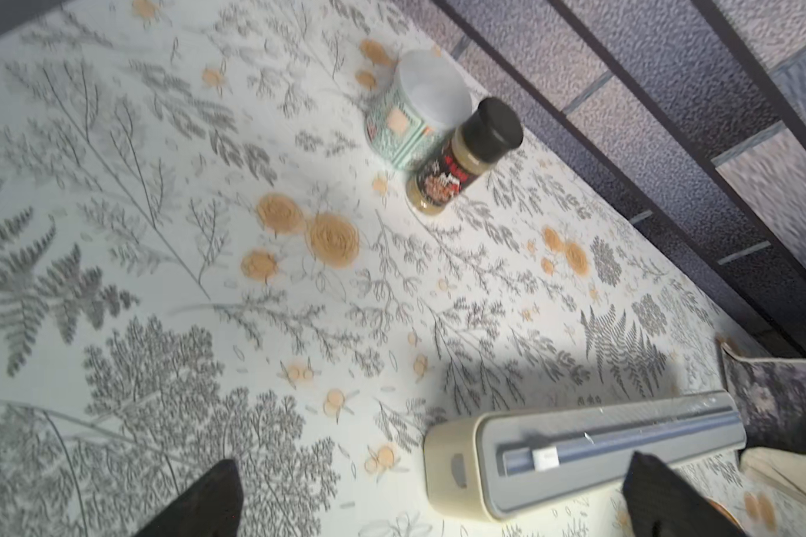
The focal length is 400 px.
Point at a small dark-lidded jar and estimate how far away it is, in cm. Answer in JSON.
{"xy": [490, 132], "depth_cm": 27.1}
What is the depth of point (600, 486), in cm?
26.5
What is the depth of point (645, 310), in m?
0.50
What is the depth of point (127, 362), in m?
0.20
